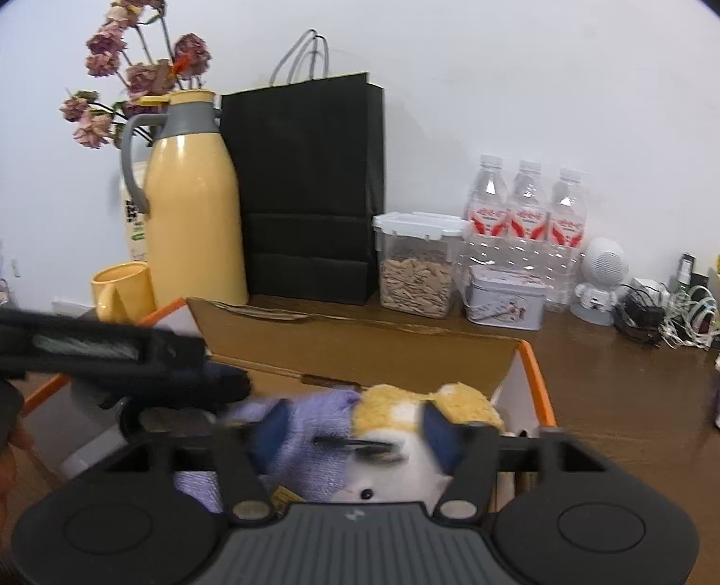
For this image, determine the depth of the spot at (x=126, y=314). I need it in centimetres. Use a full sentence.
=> Along the camera's viewing axis, the spot at (x=126, y=314) is 40.5 cm out.
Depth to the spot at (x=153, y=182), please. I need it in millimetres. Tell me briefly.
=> The spot at (x=153, y=182) is at a depth of 366 mm.
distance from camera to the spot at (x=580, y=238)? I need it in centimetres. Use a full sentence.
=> The camera sees the spot at (x=580, y=238) at a depth of 45.1 cm.
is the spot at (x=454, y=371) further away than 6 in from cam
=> Yes
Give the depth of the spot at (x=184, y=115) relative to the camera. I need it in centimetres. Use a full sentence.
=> Seen from the camera, the spot at (x=184, y=115) lies at a depth of 36.5 cm.
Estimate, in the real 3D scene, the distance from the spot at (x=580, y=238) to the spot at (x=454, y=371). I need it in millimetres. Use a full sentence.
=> The vector from the spot at (x=580, y=238) to the spot at (x=454, y=371) has a length of 339 mm.
